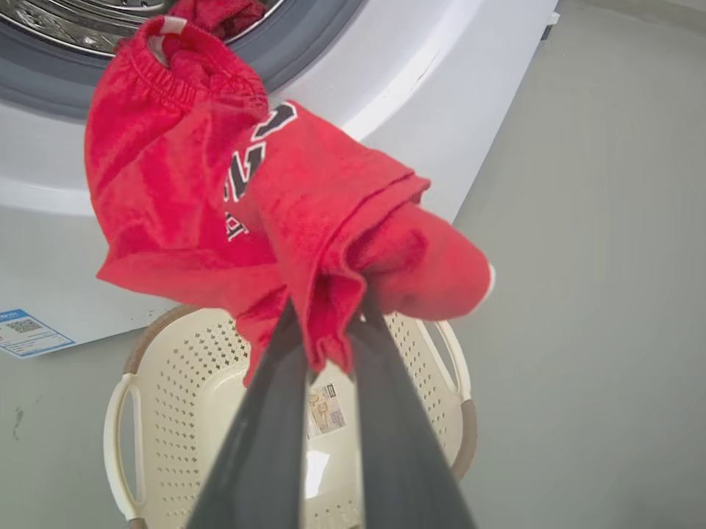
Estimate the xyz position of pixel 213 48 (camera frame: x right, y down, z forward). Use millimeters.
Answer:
(-106, -165, 263)

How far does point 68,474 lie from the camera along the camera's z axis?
41.7 cm

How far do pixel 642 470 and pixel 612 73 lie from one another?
40.02 inches

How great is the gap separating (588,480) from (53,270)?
644 millimetres

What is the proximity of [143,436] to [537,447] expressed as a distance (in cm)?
45.1

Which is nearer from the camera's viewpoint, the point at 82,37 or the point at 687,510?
the point at 82,37

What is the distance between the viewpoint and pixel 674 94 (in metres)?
0.939

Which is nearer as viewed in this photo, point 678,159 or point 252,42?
point 252,42

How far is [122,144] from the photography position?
218mm

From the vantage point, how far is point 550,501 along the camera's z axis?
43.0cm

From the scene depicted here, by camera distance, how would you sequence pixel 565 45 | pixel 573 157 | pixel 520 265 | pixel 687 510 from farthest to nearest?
pixel 565 45, pixel 573 157, pixel 520 265, pixel 687 510

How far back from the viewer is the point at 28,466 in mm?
417

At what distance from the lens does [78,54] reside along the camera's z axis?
0.919 ft

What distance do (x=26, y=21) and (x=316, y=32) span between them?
238 millimetres

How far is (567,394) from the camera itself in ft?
1.635

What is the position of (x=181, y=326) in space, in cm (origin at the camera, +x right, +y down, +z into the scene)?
(-18.4, 6.7, 38.0)

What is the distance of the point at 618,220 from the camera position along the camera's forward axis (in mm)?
681

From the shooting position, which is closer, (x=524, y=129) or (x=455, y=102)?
(x=455, y=102)

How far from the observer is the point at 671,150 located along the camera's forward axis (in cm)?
80.7

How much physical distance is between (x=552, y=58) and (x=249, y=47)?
105.7cm

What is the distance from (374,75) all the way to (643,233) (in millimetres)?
636

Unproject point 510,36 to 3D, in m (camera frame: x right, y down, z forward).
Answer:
(0.130, -0.189, 0.293)

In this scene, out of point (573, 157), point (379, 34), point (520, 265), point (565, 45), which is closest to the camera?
point (379, 34)
